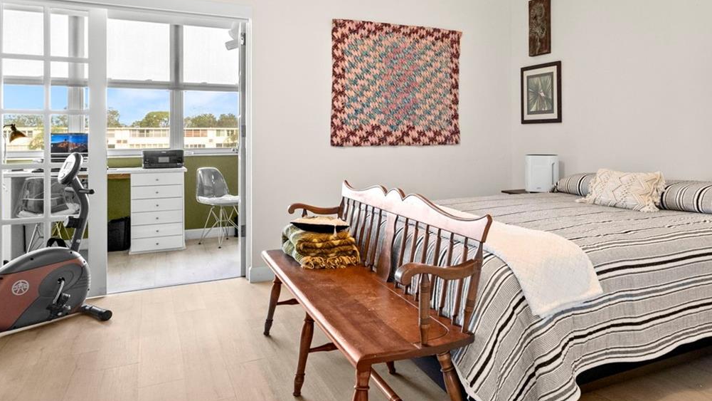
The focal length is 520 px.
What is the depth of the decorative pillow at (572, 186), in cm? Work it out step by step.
Endpoints: (554, 186), (590, 186)
Real size ≈ 28.3 cm
Apparent size = 590 - 554 = 36 px
Distance = focal length * real size / apparent size = 520 * 28.3 / 36 = 408.8 cm
